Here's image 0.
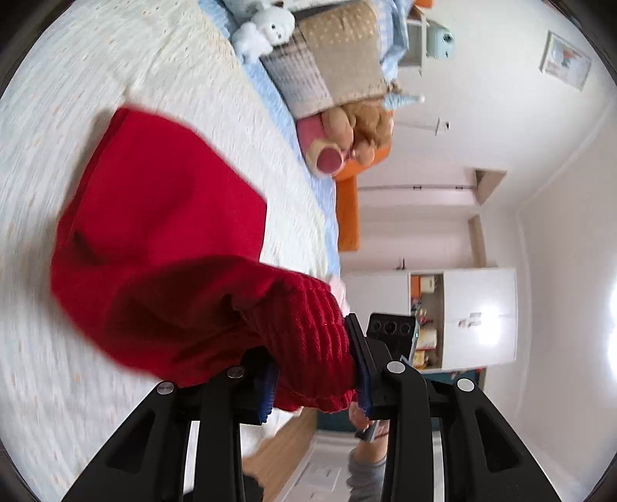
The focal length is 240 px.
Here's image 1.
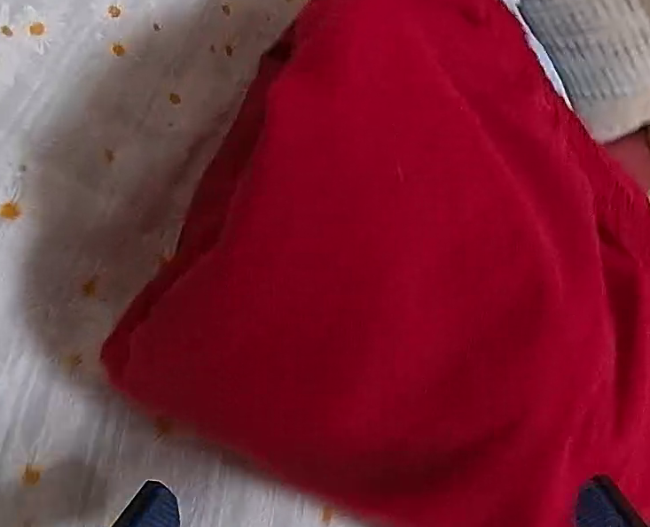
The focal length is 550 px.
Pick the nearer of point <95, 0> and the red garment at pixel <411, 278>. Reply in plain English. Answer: Pretty sure it's the red garment at pixel <411, 278>.
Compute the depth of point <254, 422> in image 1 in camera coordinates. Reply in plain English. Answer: 0.10 meters from the camera.
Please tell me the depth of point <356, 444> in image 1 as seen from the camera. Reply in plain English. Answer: Around 0.11 meters.
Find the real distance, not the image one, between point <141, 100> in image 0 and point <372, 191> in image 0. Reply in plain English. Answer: It comes to 2.70 meters.
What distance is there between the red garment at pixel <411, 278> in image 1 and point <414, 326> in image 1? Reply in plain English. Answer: Just about 0.01 meters.
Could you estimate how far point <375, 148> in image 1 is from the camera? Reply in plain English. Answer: 0.10 meters, roughly.
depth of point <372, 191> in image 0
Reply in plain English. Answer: Maybe 2.63 meters.
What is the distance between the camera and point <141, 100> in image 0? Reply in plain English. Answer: 0.19 meters.
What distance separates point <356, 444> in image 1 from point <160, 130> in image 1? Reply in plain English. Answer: Around 0.11 meters, point to point.
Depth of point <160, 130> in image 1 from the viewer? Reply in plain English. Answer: 0.16 meters from the camera.
